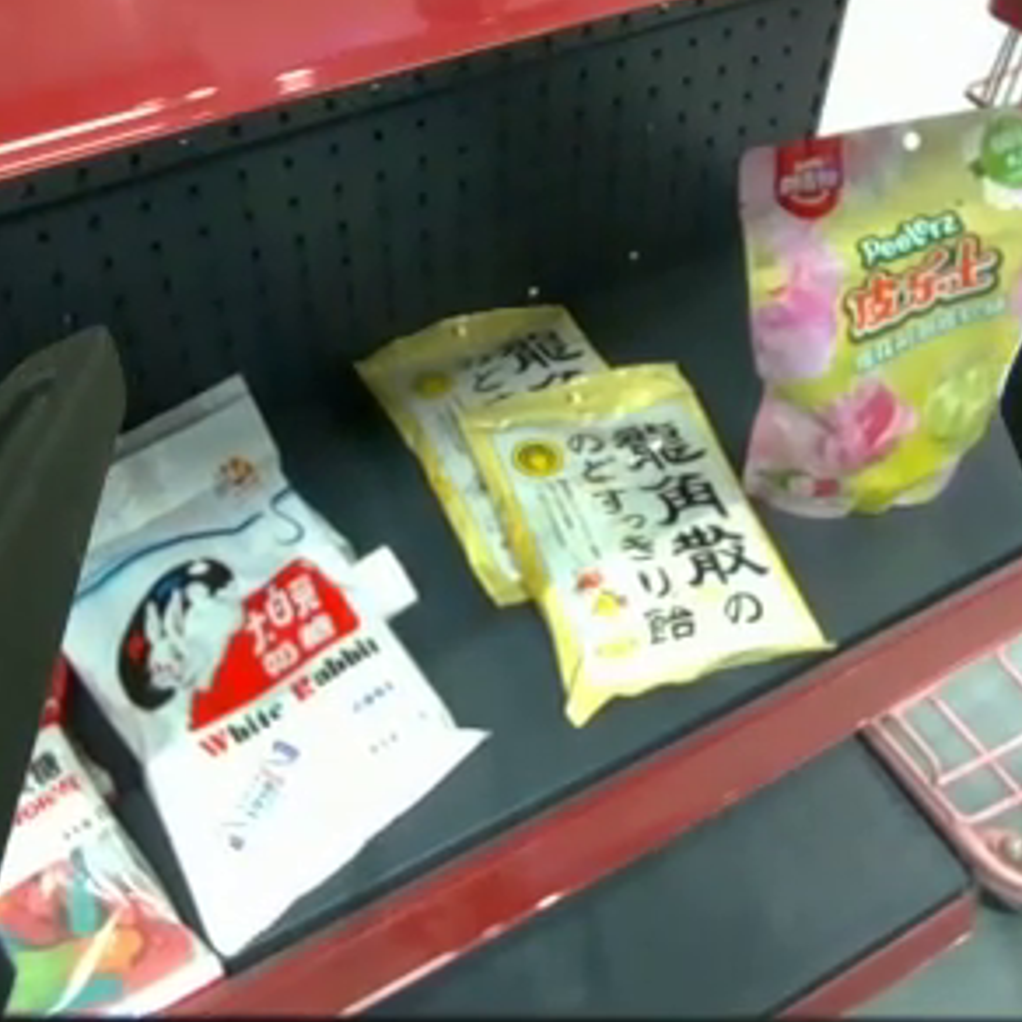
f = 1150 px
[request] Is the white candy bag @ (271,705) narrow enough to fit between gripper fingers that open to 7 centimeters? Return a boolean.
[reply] False
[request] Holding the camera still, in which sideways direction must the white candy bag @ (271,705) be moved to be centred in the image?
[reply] Right.
